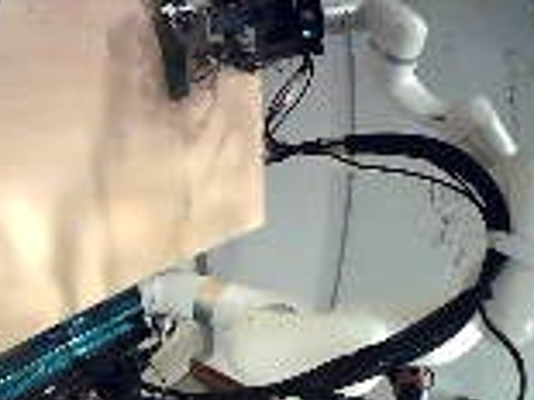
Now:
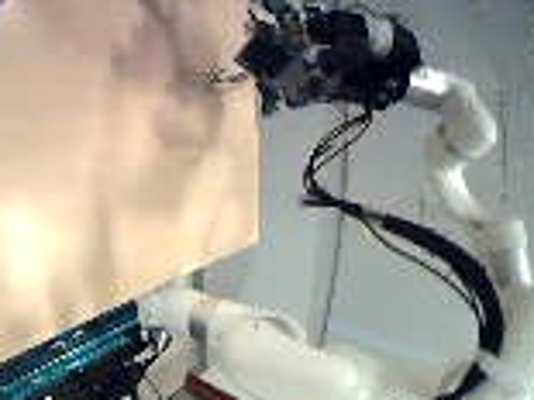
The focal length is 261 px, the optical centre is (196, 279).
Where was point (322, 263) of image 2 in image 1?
[327, 248]
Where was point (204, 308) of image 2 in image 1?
[209, 293]
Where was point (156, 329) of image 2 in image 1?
[160, 315]
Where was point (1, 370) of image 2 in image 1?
[0, 362]
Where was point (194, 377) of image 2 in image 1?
[200, 363]
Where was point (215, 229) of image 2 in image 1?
[217, 210]
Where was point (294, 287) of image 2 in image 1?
[299, 272]
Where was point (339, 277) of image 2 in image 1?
[344, 262]
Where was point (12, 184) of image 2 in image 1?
[4, 170]
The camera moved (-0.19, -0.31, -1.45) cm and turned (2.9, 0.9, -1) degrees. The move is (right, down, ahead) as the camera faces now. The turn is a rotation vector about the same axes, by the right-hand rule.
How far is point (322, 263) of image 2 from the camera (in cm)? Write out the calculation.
In image 1: (327, 248)
Lens distortion: too large to triangulate
Depth by eye ≈ 107.3 cm
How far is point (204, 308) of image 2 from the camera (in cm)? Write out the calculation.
In image 1: (209, 293)
Lens distortion: small
Without the rotation = (209, 293) rotated by (-2.9, -0.9, 1) degrees = (205, 306)
Disparity in y = 306 − 308 = -2 px, too small to triangulate
Depth by eye ≈ 46.7 cm
